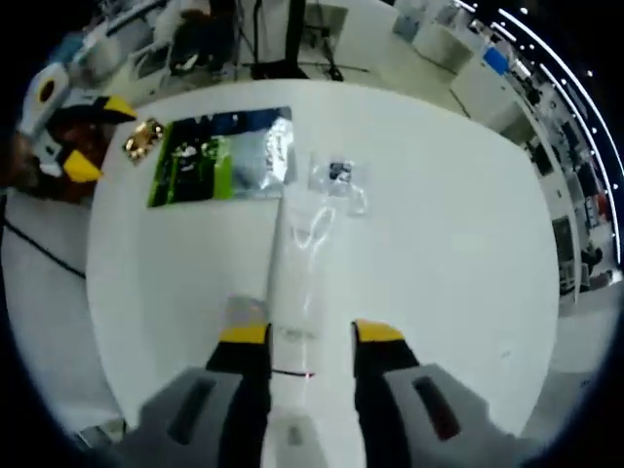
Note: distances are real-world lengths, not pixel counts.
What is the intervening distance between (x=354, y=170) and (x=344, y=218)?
0.184 ft

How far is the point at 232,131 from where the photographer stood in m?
0.188

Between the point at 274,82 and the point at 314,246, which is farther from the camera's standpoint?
the point at 274,82

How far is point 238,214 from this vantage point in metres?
0.172

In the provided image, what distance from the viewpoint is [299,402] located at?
138mm

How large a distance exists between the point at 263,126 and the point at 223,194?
0.290 ft

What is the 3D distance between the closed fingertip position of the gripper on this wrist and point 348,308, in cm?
4.6

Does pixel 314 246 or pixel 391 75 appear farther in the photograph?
pixel 391 75

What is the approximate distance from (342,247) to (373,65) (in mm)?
2169

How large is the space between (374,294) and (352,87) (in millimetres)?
281

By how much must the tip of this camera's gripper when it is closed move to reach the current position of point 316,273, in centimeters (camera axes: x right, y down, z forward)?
(-0.8, -2.0, 4.3)

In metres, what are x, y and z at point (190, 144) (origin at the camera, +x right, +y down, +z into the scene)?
(-0.133, -0.095, 0.178)

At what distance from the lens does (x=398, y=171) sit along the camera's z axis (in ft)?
0.700

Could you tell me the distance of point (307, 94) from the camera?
0.223 m

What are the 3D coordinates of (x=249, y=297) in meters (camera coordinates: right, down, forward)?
(-0.053, 0.055, 0.157)

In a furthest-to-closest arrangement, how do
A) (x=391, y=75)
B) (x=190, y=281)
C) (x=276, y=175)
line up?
(x=391, y=75) → (x=276, y=175) → (x=190, y=281)

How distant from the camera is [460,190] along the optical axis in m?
0.228

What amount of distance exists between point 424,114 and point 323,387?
0.395 metres

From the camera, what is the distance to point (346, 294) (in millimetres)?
170

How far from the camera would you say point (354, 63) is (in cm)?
132.7

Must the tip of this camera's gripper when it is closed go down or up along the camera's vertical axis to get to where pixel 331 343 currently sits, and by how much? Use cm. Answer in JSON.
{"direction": "down", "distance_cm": 4.2}

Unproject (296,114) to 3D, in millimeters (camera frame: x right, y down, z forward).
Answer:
(-19, -138, 210)

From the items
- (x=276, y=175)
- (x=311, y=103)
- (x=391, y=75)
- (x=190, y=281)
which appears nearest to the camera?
(x=190, y=281)

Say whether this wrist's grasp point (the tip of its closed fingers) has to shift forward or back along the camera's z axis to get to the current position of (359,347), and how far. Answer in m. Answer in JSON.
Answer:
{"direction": "back", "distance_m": 0.050}

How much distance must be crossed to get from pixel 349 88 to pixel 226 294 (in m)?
0.305

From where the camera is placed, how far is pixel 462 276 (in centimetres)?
19.6

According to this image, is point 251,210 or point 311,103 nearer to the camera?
point 251,210
